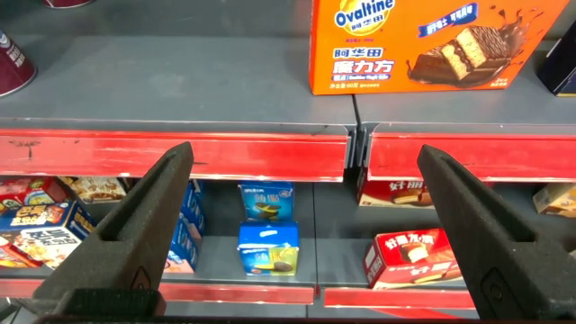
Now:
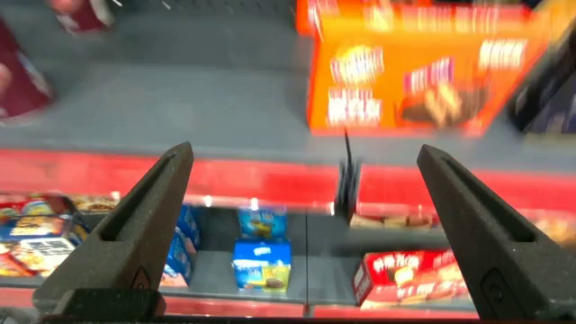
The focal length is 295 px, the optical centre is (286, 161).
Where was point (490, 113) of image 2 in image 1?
[517, 69]
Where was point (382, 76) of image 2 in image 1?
[394, 31]
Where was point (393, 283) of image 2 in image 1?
[407, 264]
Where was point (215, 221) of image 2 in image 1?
[220, 206]
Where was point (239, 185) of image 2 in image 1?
[238, 161]
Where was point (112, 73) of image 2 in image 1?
[97, 47]
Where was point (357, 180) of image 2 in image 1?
[367, 152]
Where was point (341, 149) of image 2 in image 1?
[349, 117]
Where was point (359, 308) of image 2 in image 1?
[371, 289]
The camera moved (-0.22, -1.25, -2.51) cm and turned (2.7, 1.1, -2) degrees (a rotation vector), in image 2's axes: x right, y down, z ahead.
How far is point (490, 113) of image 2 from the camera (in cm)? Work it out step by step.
Match in image 1: (517, 69)
Lens distortion: small
Corrected for the turn = (517, 69) rotated by (-2.7, -1.1, 2) degrees = (508, 93)
Parallax in y = 93 − 113 = -20 px
Pixels from centre = 93 − 161 = -68 px
Depth = (focal length × move down − pixels from centre × move ahead) ÷ parallax = (295 × (-1.25) − (-68) × (-2.51)) ÷ (-20) = (-368.75 − 170.68) ÷ (-20) = -539.43 ÷ (-20) = 27.0 cm
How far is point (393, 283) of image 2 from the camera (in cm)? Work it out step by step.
Match in image 1: (407, 264)
Lens distortion: small
Corrected for the turn = (407, 264) rotated by (-2.7, -1.1, 2) degrees = (399, 283)
Parallax in x = 399 − 393 = 6 px, too small to triangulate
Depth ≈ 49.3 cm
